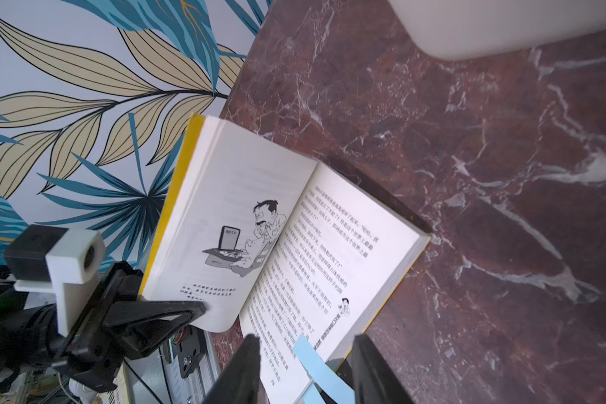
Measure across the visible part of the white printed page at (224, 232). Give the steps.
Actual span ≈ 16.6 cm
Opposite edges: (192, 300), (268, 141)
Span in pixels = √((268 - 192)² + (300 - 141)²) = 176 px
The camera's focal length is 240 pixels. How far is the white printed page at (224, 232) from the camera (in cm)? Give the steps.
Distance = focal length · actual span / span in pixels = 240 · 16.6 / 176 = 22.6 cm
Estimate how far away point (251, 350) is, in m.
0.084
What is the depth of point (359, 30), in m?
0.293
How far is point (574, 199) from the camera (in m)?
0.142
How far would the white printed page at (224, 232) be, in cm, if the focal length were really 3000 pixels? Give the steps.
Distance = focal length · actual span / span in pixels = 3000 · 16.6 / 176 = 283.0 cm
